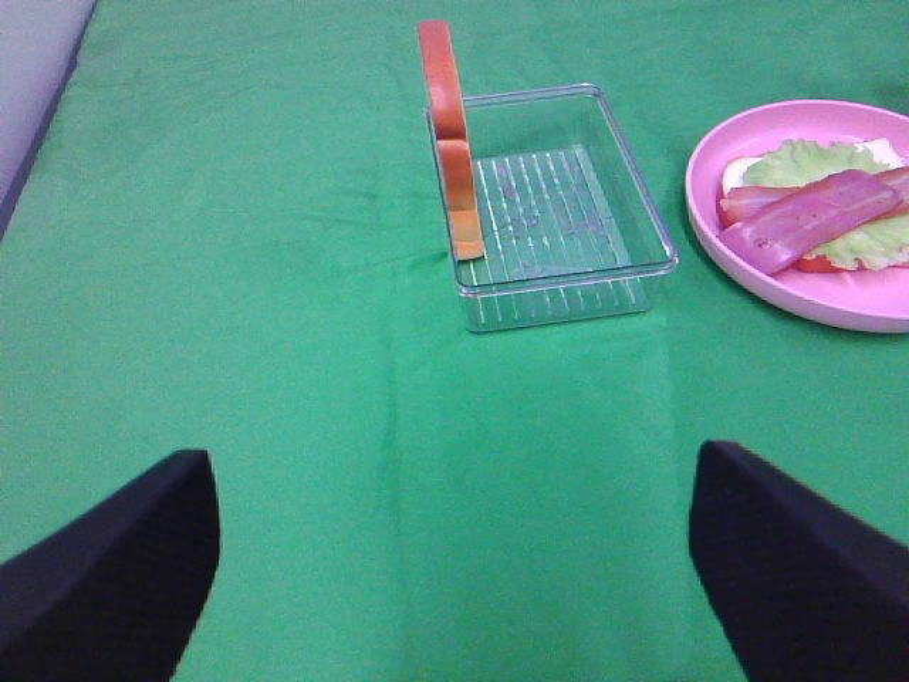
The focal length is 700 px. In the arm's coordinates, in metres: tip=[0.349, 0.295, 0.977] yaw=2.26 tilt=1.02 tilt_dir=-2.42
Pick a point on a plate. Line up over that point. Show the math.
Plate: at (867, 301)
Where the gripper would land: below the picture
Error right in the picture: about 0.252 m
Error up in the picture: about 0.223 m
Picture right, in the arm's axes = (cos(yaw), sin(yaw)) = (cos(2.26), sin(2.26)) = (-0.636, 0.772)
Picture up, in the arm's axes = (-sin(yaw), cos(yaw)) = (-0.772, -0.636)
Move = error right * picture right + error up * picture up = 0.252 * (-0.636, 0.772) + 0.223 * (-0.772, -0.636) = (-0.332, 0.053) m
New position = tip + move = (0.349, 0.295) + (-0.332, 0.053) = (0.017, 0.348) m
Distance to move = sqrt((-0.332)^2 + 0.053^2) = 0.336 m
Lined up before the move (within 0.02 m)? 0.336 >= 0.02, so no
